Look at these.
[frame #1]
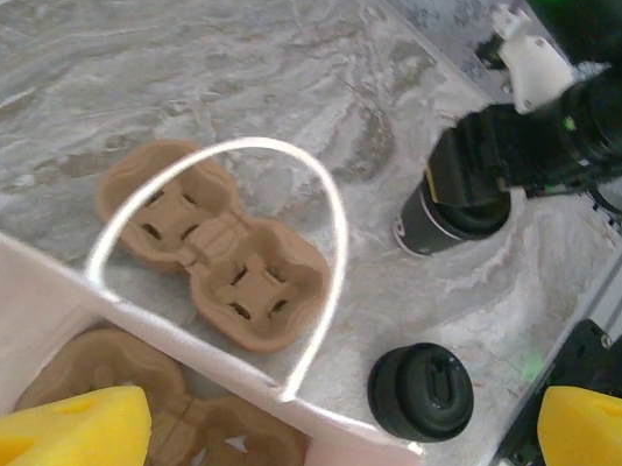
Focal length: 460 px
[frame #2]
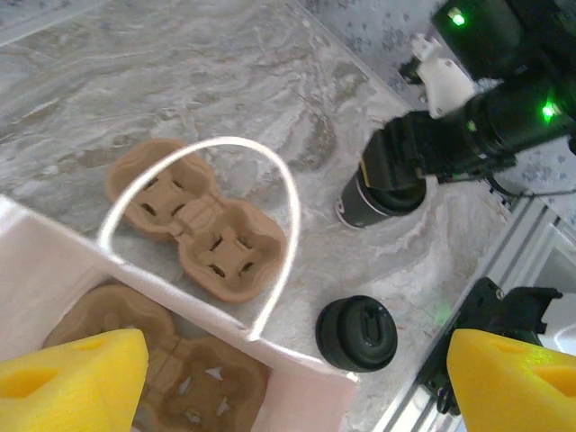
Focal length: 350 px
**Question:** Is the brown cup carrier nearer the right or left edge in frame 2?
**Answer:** Left.

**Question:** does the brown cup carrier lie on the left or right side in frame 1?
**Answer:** Left.

